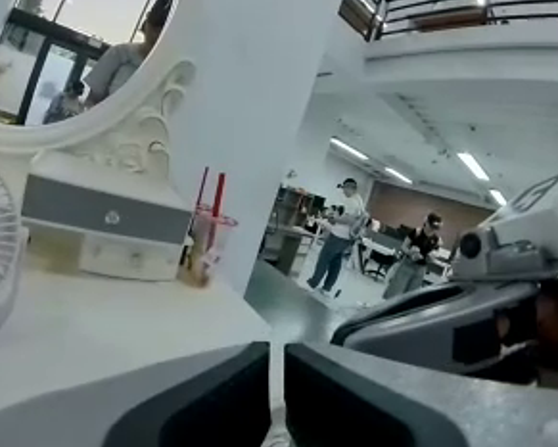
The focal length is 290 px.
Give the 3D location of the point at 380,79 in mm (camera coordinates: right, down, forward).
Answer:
(1100, -1542, 2805)

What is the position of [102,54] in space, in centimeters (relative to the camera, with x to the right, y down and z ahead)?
(-34.8, -32.7, 46.2)

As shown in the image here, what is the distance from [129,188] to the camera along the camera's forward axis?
15.68 inches

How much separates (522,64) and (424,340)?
9.036 ft

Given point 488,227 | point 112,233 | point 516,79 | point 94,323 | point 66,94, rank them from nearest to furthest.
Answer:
point 488,227 < point 94,323 < point 112,233 < point 66,94 < point 516,79

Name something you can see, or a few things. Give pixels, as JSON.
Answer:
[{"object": "oval mirror", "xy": [69, 4]}]

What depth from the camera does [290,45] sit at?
685mm

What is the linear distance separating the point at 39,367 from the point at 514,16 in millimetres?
3696

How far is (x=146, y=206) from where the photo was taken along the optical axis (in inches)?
15.81

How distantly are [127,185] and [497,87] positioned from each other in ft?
9.419

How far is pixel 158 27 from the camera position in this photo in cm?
48.6

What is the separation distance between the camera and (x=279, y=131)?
0.751 meters

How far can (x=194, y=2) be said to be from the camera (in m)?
0.485

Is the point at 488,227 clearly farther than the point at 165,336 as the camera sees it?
No

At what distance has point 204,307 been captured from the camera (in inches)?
18.98

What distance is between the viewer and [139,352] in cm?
31.6

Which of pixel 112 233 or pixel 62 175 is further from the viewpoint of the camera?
pixel 112 233

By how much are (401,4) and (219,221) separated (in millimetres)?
3936
